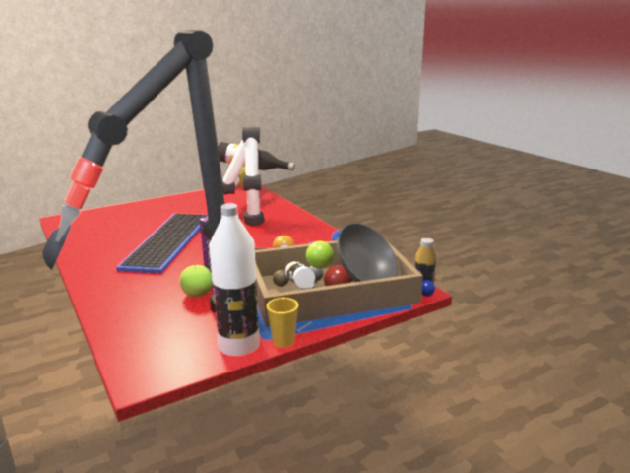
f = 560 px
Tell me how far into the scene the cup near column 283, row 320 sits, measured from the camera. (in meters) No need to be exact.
1.1 meters

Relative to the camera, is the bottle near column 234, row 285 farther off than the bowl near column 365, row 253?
no

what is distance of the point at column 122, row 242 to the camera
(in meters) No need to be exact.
1.7 meters

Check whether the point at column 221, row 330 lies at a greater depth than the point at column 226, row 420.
no

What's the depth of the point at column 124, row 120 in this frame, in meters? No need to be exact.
1.0 meters

